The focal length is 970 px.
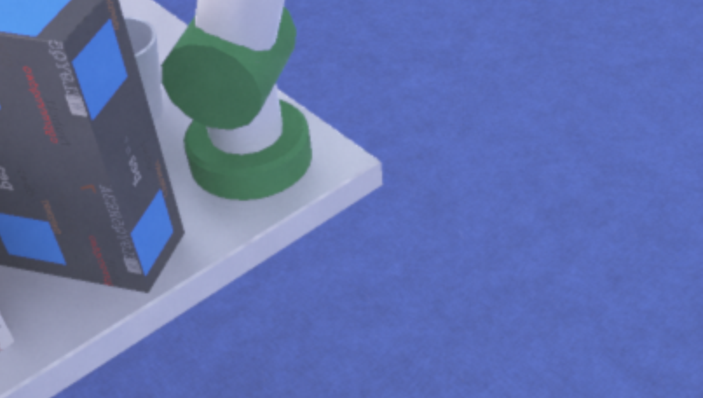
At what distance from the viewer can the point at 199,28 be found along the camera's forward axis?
2.388ft

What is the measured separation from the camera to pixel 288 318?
6.347 ft

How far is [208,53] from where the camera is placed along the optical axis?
2.347 ft

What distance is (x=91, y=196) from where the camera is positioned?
2.233ft

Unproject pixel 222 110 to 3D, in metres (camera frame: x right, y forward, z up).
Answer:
(-0.096, 0.751, 0.066)

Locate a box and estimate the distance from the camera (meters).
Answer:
(18,114), 0.645 meters

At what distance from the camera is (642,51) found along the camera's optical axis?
249.6 cm

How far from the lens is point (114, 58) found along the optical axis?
25.39 inches

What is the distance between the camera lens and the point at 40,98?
2.059ft

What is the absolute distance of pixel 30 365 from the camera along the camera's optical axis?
0.702 meters
